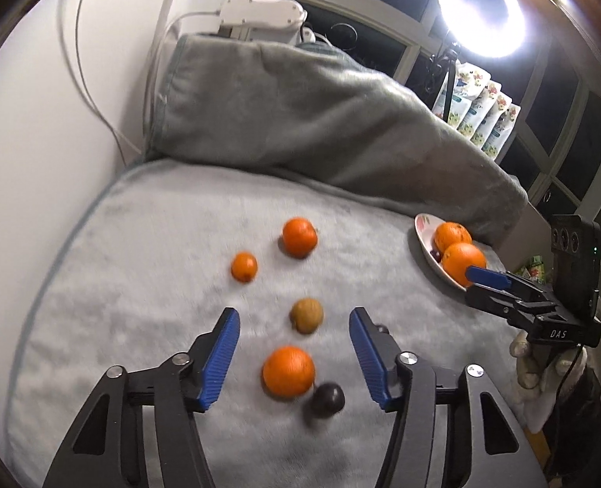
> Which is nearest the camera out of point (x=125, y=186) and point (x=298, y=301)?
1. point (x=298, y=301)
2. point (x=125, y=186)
1.
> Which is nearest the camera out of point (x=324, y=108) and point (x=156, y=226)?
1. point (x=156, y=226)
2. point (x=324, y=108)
1.
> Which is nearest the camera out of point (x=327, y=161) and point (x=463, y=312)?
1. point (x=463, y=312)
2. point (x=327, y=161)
1.
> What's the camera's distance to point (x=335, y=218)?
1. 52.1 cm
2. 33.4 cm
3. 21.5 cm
2.
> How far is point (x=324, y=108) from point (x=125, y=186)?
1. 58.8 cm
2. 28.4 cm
2.
